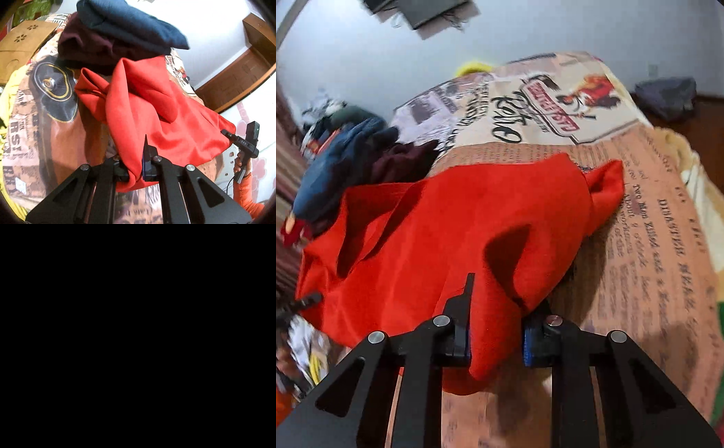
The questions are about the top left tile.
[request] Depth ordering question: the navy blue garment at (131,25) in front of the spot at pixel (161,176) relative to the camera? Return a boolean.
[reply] false
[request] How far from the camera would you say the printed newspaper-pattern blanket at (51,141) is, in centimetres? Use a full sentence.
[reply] The printed newspaper-pattern blanket at (51,141) lies at roughly 12.2 cm from the camera.
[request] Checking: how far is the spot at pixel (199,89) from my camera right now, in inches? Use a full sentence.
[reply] The camera is separated from the spot at pixel (199,89) by 80.3 in.
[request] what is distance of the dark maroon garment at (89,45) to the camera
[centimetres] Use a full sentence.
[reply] The range from the camera to the dark maroon garment at (89,45) is 13.7 cm.
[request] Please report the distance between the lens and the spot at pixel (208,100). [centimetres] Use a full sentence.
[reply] Measured from the camera, the spot at pixel (208,100) is 181.6 cm away.
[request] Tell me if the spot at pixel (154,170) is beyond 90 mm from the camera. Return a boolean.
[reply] false
